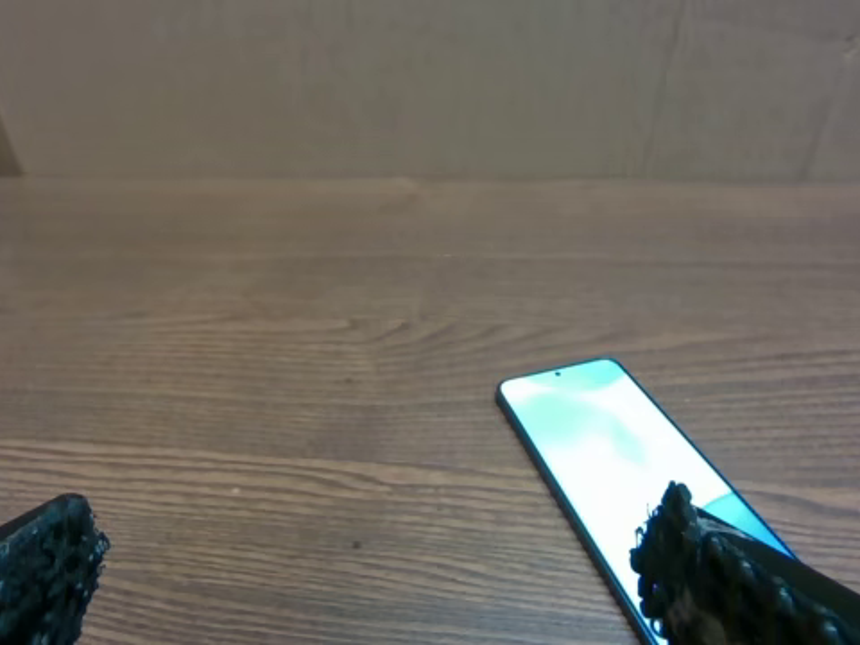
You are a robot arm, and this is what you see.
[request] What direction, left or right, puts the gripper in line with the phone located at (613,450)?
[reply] Right
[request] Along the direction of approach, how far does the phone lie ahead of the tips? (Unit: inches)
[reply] ~6.1 in
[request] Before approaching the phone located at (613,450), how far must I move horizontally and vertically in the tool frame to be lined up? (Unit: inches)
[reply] Right by 4.4 in, down by 4.2 in
